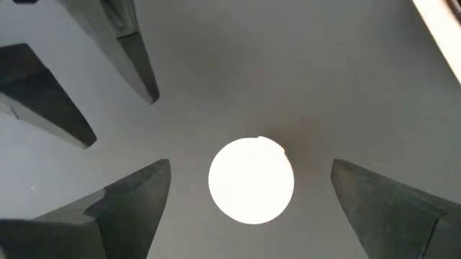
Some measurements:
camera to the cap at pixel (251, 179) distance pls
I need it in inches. 4.9 in
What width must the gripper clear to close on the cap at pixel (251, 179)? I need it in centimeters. 4.7 cm
